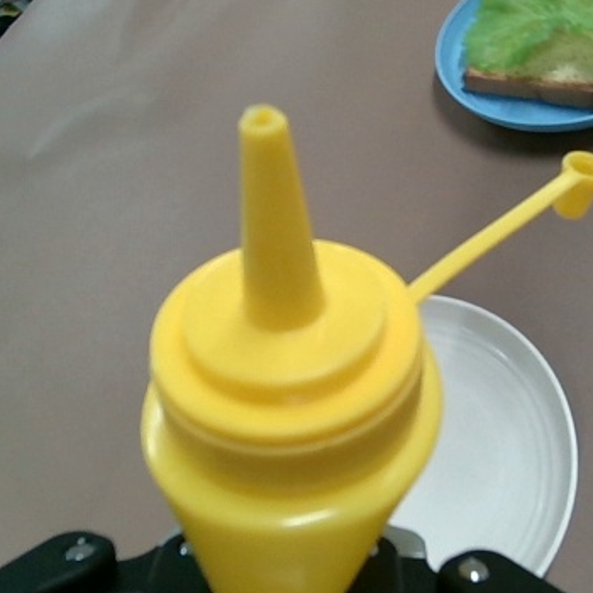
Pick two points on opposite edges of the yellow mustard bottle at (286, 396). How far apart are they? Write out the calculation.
Real size ≈ 4.3 cm
Opposite edges: (152, 339), (427, 458)
Size in the image = √((427 - 152)² + (458 - 339)²) = 300 px
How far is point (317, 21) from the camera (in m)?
0.644
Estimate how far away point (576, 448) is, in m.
0.327
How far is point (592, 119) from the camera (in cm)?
44.1
